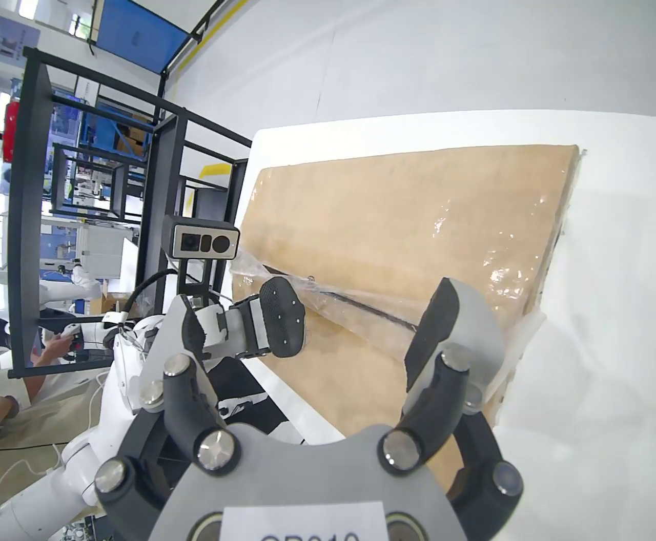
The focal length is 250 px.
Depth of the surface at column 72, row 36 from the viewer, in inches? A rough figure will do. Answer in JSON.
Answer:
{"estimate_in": 99}
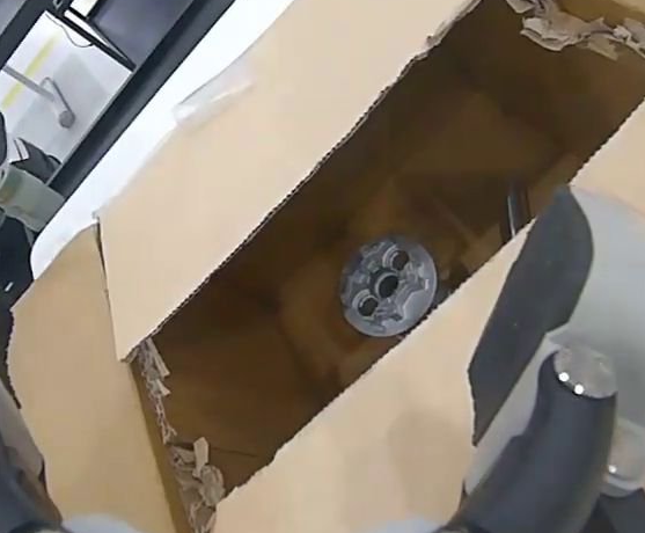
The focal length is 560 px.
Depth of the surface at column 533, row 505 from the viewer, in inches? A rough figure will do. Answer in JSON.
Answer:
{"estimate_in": 3}
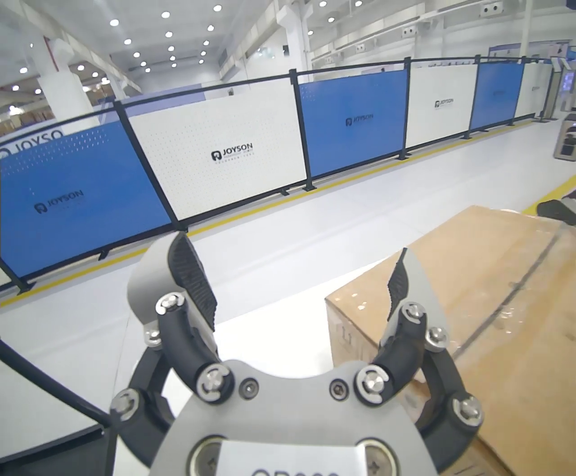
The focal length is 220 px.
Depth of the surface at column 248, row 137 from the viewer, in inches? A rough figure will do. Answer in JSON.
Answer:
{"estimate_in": 81}
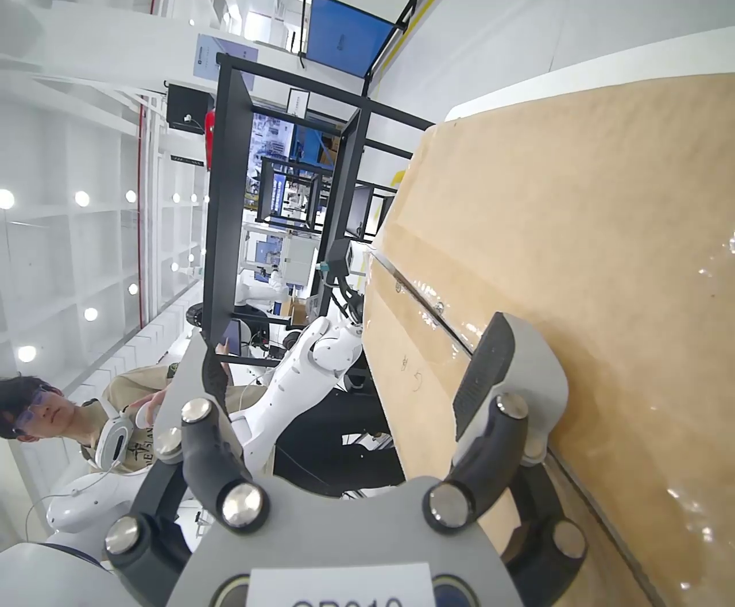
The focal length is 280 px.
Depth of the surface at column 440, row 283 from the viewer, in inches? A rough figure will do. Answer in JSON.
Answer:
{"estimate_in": 7}
